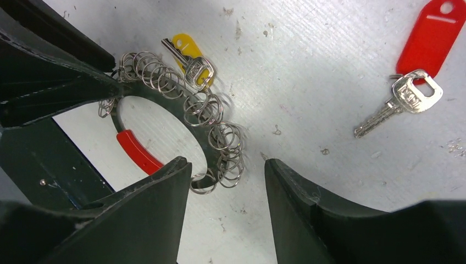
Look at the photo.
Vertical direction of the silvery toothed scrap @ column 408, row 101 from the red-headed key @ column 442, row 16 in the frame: down
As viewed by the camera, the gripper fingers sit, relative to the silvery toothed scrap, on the left.
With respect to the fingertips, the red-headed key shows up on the right side of the frame.
